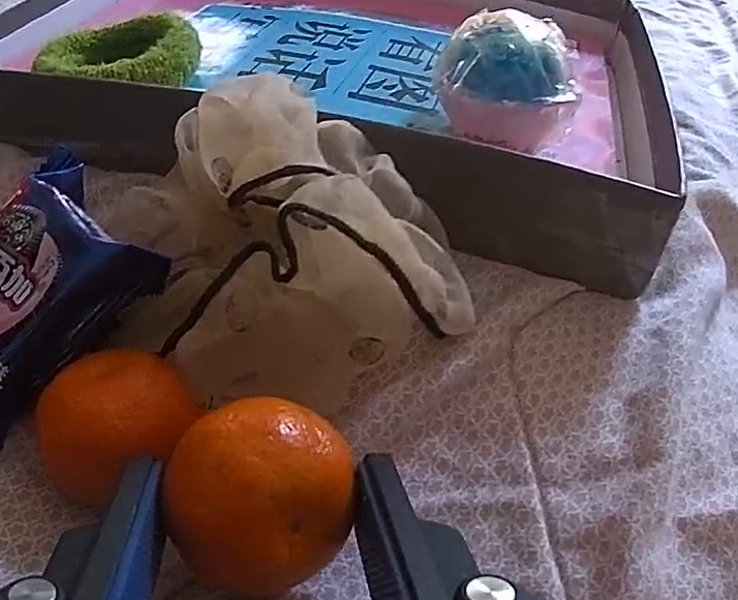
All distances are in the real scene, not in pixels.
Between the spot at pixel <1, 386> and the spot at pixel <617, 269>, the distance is 7.0 inches.
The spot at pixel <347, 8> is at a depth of 13.3 inches.
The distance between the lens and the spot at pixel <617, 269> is 7.4 inches.
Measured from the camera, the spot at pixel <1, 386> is 5.2 inches away.
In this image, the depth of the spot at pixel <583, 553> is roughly 5.2 inches.
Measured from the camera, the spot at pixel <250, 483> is 4.0 inches away.
